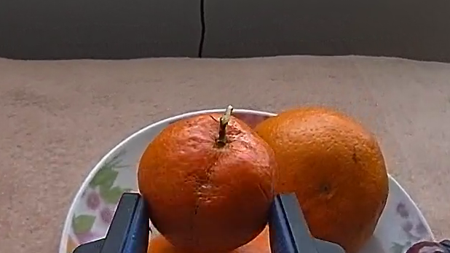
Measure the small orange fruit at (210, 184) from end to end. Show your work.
Real size ≈ 3.8 cm
Edges: (185, 118), (235, 247)
Size in pixels = √((235 - 185)² + (247 - 118)²) = 138 px
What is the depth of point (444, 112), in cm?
34.3
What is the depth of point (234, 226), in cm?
11.2
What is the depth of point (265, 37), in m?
0.501
